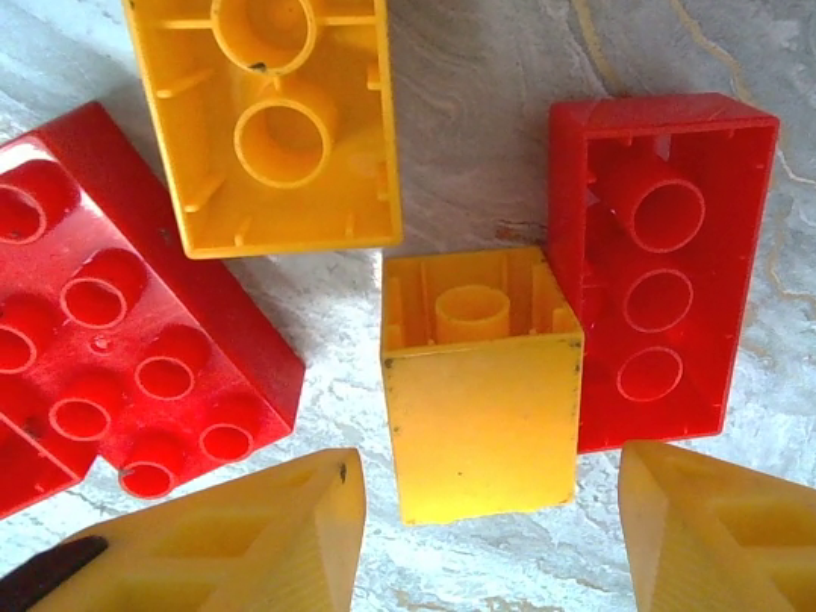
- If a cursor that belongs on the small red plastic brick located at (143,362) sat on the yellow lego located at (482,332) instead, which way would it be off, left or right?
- Right.
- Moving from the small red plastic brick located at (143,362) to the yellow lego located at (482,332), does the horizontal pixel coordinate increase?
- Yes.
